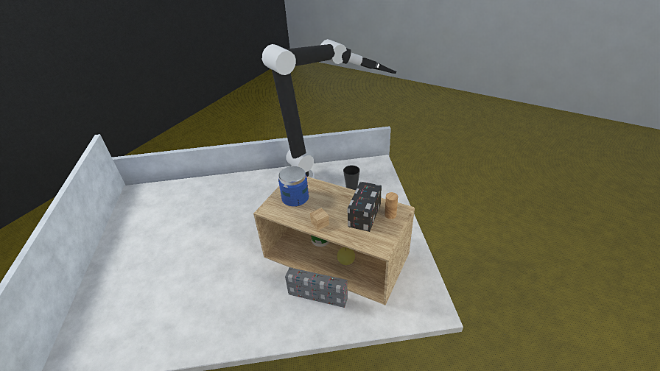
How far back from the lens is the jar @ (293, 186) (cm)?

Roughly 118 cm from the viewpoint.

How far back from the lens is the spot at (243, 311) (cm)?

Roughly 119 cm from the viewpoint.

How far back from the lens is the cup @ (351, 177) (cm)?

Roughly 154 cm from the viewpoint.

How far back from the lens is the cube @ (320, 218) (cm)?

Roughly 113 cm from the viewpoint.

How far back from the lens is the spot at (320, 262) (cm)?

Roughly 131 cm from the viewpoint.

